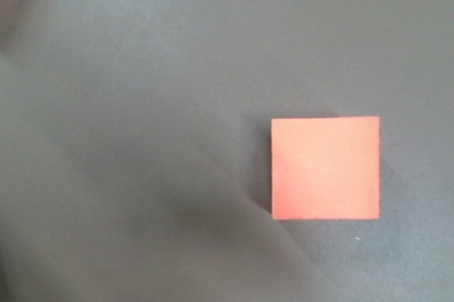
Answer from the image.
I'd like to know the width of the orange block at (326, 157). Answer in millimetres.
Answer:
61 mm.
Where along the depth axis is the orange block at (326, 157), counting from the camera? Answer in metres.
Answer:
0.239 m.
